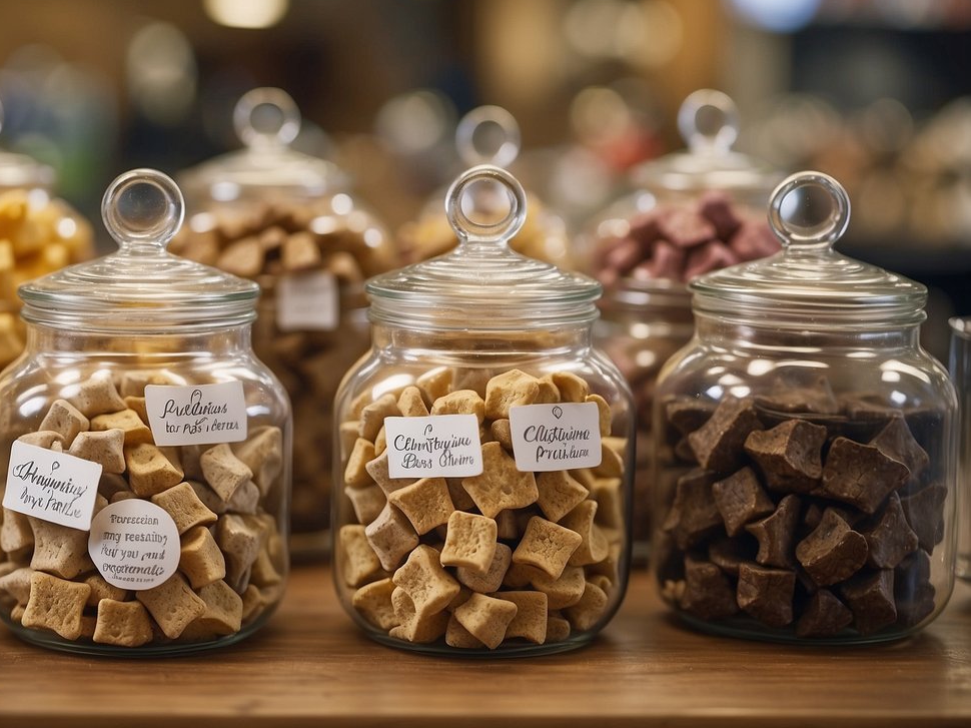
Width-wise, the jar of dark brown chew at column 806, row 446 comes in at 15.1 centimetres.
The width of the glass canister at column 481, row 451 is 14.9 centimetres.
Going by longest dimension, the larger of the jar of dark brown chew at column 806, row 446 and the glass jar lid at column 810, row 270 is the jar of dark brown chew.
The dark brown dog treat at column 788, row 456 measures 3.8 centimetres across.
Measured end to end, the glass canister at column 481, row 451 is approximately 24.8 centimetres.
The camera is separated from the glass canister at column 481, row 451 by 103.0 centimetres.
